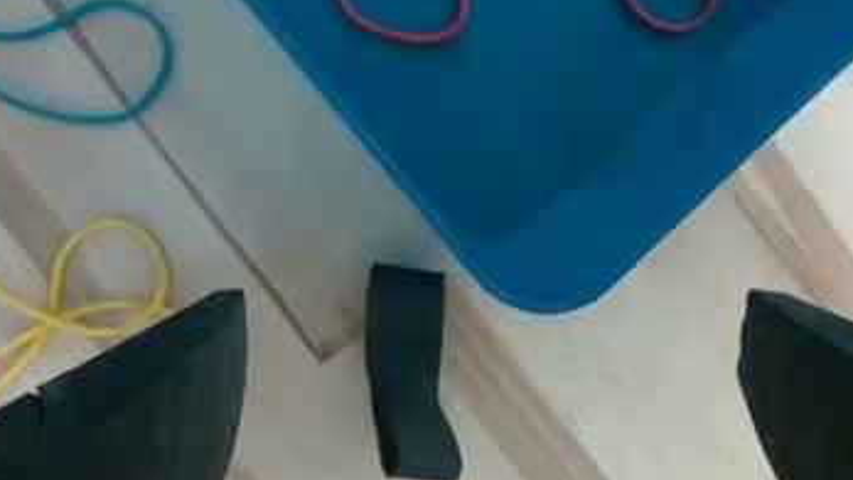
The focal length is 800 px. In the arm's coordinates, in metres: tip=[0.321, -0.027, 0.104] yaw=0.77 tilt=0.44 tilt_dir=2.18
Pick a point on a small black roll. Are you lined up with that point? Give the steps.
Small black roll: at (409, 372)
Where the gripper would land: (447, 298)
Offset right in the picture ≈ -0.010 m
Offset up in the picture ≈ -0.021 m
Picture right, in the arm's axes = (cos(yaw), sin(yaw)) = (cos(0.77), sin(0.77)) = (0.718, 0.696)
Picture up, in the arm's axes = (-sin(yaw), cos(yaw)) = (-0.696, 0.718)
Move = offset right · picture right + offset up · picture up = -0.010 · (0.718, 0.696) + (-0.021) · (-0.696, 0.718) = (0.007, -0.022) m
Goal = tip + move = (0.321, -0.027) + (0.007, -0.022) = (0.328, -0.049) m
Distance to move = √(0.007² + (-0.022)²) = 0.023 m
Lined up (within 0.02 m)? 0.023 ≥ 0.02, so no
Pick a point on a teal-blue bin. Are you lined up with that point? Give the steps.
Teal-blue bin: at (687, 28)
Where the gripper would land: (447, 298)
Offset right in the picture ≈ 0.072 m
Offset up in the picture ≈ 0.077 m
Picture right, in the arm's axes = (cos(yaw), sin(yaw)) = (cos(0.77), sin(0.77)) = (0.718, 0.696)
Picture up, in the arm's axes = (-sin(yaw), cos(yaw)) = (-0.696, 0.718)
Move = offset right · picture right + offset up · picture up = 0.072 · (0.718, 0.696) + 0.077 · (-0.696, 0.718) = (-0.002, 0.105) m
Goal = tip + move = (0.321, -0.027) + (-0.002, 0.105) = (0.319, 0.078) m
Distance to move = √((-0.002)² + 0.105²) = 0.105 m
Lined up (within 0.02 m)? 0.105 ≥ 0.02, so no
